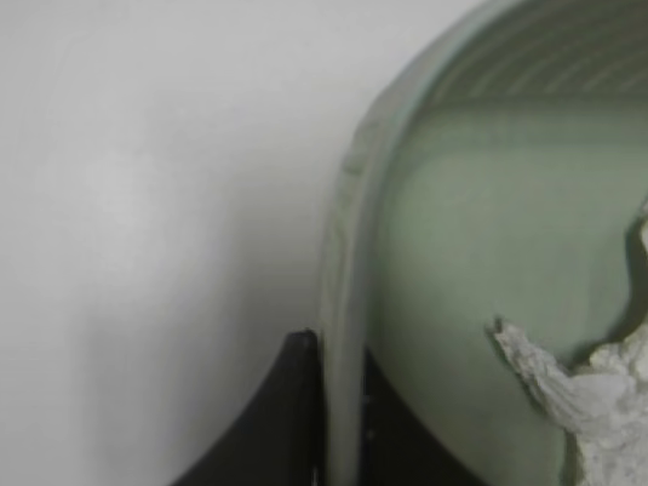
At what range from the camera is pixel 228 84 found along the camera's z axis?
0.203 m

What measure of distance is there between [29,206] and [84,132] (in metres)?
0.030

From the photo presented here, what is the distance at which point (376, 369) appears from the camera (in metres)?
0.102

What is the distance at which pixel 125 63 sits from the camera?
7.74 inches

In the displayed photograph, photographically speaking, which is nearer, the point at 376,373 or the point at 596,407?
the point at 376,373

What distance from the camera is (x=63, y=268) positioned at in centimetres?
19.6

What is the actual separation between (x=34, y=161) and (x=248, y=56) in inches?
3.11

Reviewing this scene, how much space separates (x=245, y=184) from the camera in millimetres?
206

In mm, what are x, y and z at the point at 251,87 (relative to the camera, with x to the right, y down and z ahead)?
(-25, -54, 204)

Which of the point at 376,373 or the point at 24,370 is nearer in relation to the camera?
the point at 376,373

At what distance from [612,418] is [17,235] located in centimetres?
19.6

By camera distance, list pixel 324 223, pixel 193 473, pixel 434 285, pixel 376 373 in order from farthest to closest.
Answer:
1. pixel 324 223
2. pixel 434 285
3. pixel 376 373
4. pixel 193 473

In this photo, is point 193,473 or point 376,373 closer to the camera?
point 193,473

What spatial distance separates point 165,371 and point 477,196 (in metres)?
0.118

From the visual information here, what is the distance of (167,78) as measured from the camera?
0.199 metres

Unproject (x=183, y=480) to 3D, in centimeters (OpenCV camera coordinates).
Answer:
(-1.7, 2.8, 7.2)

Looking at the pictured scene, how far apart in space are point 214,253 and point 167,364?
40 millimetres

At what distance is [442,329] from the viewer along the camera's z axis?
182mm

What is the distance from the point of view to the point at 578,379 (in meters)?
0.187

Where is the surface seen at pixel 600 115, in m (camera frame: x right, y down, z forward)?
(0.086, -0.040, 0.188)

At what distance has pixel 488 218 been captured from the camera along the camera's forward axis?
0.182 metres

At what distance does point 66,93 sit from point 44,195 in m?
0.034

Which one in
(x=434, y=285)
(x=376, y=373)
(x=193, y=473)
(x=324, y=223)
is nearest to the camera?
(x=193, y=473)
